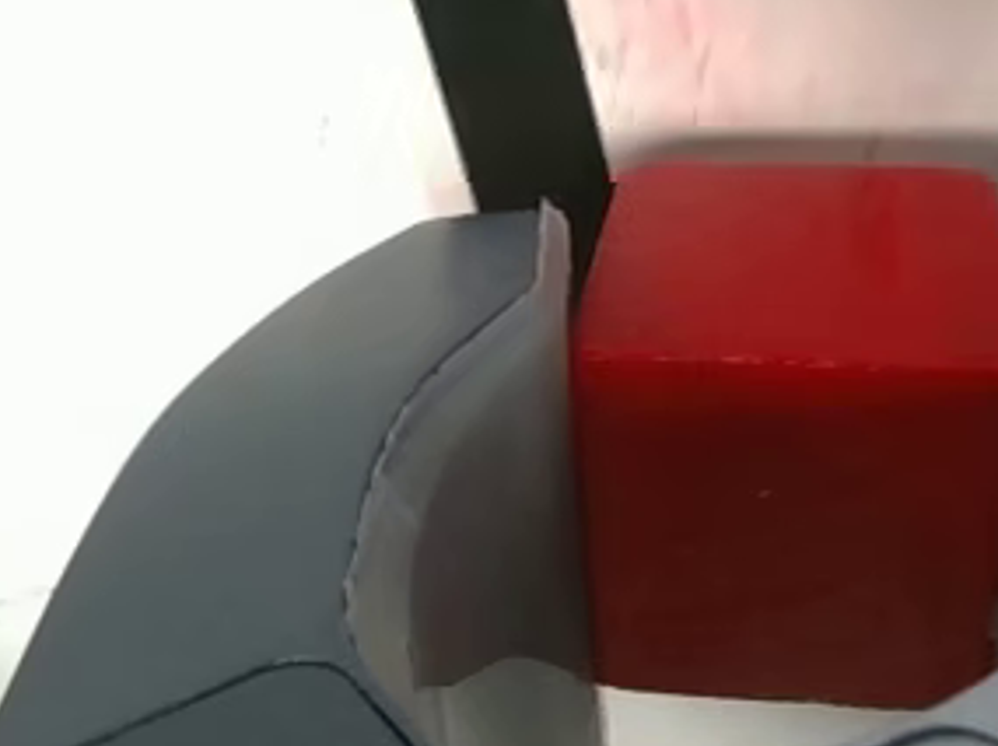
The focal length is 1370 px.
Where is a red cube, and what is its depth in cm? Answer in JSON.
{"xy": [803, 527], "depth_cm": 12.2}
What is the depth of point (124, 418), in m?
0.201
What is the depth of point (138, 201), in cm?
18.1
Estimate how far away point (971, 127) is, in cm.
16.3
